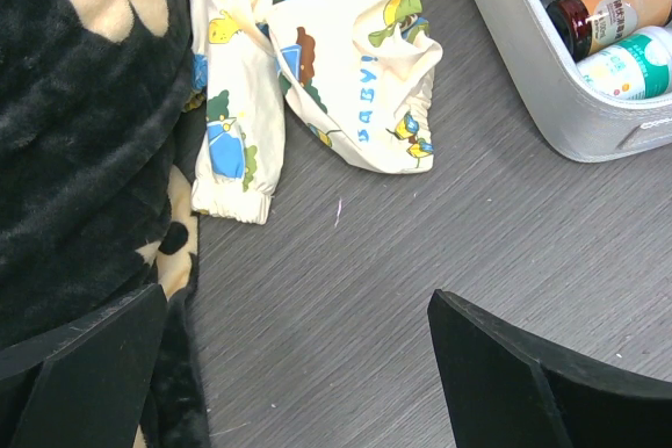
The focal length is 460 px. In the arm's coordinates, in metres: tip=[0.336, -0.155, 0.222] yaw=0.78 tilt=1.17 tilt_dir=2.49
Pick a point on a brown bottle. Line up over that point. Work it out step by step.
Brown bottle: at (597, 16)
Spot straight below the gripper: (382, 336)
Offset right in the picture ≈ 0.154 m
Offset up in the picture ≈ 0.197 m
Picture right, in the arm's axes = (cos(yaw), sin(yaw)) = (cos(0.78), sin(0.78)) = (0.711, 0.703)
Picture up, in the arm's axes = (-sin(yaw), cos(yaw)) = (-0.703, 0.711)
Move = offset right × picture right + offset up × picture up = 0.154 × (0.711, 0.703) + 0.197 × (-0.703, 0.711) = (-0.029, 0.248) m
Goal = tip + move = (0.336, -0.155) + (-0.029, 0.248) = (0.307, 0.093) m
Length of the move = √((-0.029)² + 0.248²) = 0.250 m
Lined up before the move (within 0.02 m)? 0.250 ≥ 0.02, so no
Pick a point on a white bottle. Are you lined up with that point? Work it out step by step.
White bottle: at (633, 69)
Spot straight below the gripper: (382, 336)
Offset right in the picture ≈ 0.167 m
Offset up in the picture ≈ 0.155 m
Picture right, in the arm's axes = (cos(yaw), sin(yaw)) = (cos(0.78), sin(0.78)) = (0.711, 0.703)
Picture up, in the arm's axes = (-sin(yaw), cos(yaw)) = (-0.703, 0.711)
Move = offset right × picture right + offset up × picture up = 0.167 × (0.711, 0.703) + 0.155 × (-0.703, 0.711) = (0.010, 0.228) m
Goal = tip + move = (0.336, -0.155) + (0.010, 0.228) = (0.346, 0.073) m
Length of the move = √(0.010² + 0.228²) = 0.228 m
Lined up (within 0.02 m)? 0.228 ≥ 0.02, so no
